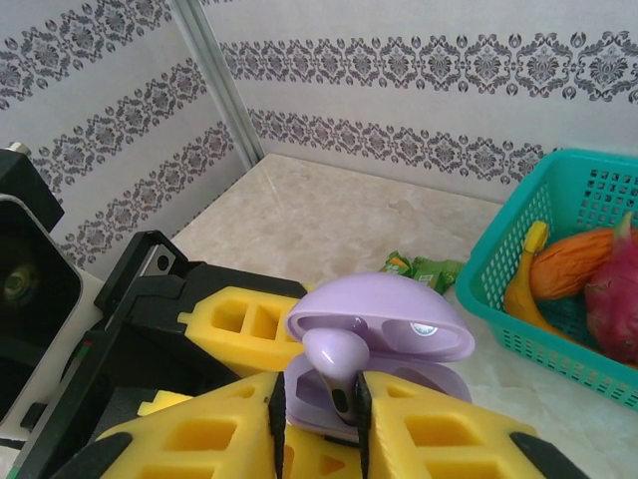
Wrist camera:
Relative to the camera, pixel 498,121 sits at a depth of 49.7 centimeters.
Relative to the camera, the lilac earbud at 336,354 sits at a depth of 9.3 centimeters.
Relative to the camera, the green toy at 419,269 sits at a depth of 51.5 centimeters.
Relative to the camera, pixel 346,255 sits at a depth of 59.0 centimeters.
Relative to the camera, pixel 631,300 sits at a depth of 33.4 centimeters.
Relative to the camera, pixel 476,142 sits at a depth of 54.0 centimeters.
